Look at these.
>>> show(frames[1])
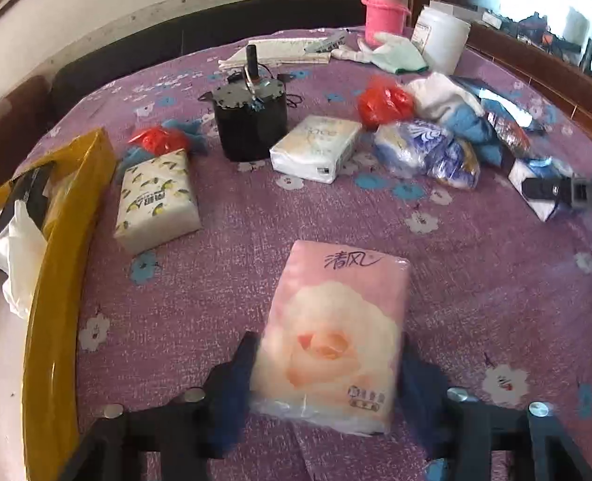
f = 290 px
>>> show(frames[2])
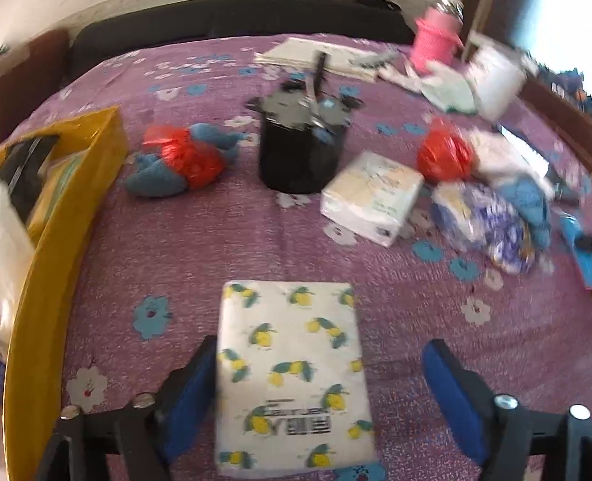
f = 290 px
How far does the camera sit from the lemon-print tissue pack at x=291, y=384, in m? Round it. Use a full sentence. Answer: The image puts the lemon-print tissue pack at x=291, y=384 at a depth of 0.09 m.
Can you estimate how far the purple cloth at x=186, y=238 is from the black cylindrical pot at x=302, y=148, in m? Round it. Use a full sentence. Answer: Measured point to point, the black cylindrical pot at x=302, y=148 and the purple cloth at x=186, y=238 are 0.08 m apart.
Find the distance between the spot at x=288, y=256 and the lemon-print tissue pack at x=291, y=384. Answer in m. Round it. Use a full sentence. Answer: A string stretched from the spot at x=288, y=256 to the lemon-print tissue pack at x=291, y=384 would measure 0.08 m.
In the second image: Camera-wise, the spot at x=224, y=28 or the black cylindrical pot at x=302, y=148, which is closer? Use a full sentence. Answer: Between the spot at x=224, y=28 and the black cylindrical pot at x=302, y=148, the one closer to the camera is the black cylindrical pot at x=302, y=148.
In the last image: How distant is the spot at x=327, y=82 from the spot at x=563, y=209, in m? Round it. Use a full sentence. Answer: The real-world distance between the spot at x=563, y=209 and the spot at x=327, y=82 is approximately 0.34 m.
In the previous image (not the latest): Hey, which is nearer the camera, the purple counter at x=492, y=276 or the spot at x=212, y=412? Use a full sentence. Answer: Looking at the purple counter at x=492, y=276 and the spot at x=212, y=412, the camera sits closer to the spot at x=212, y=412.
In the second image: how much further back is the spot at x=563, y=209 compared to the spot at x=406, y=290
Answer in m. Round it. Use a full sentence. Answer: Depth-wise, the spot at x=563, y=209 exceeds the spot at x=406, y=290 by 0.08 m.
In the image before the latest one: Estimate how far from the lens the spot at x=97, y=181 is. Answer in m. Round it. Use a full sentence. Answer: Measured from the camera, the spot at x=97, y=181 is 0.20 m away.
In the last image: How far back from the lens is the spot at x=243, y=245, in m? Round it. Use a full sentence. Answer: The distance between the lens and the spot at x=243, y=245 is 0.16 m.
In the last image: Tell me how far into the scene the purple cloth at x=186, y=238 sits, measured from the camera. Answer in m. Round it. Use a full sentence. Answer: Measured from the camera, the purple cloth at x=186, y=238 is 0.16 m away.
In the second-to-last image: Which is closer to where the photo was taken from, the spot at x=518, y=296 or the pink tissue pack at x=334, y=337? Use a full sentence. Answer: Depth-wise, of the spot at x=518, y=296 and the pink tissue pack at x=334, y=337, the nearer is the pink tissue pack at x=334, y=337.
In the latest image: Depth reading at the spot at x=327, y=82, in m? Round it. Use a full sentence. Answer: The camera is separated from the spot at x=327, y=82 by 0.34 m.
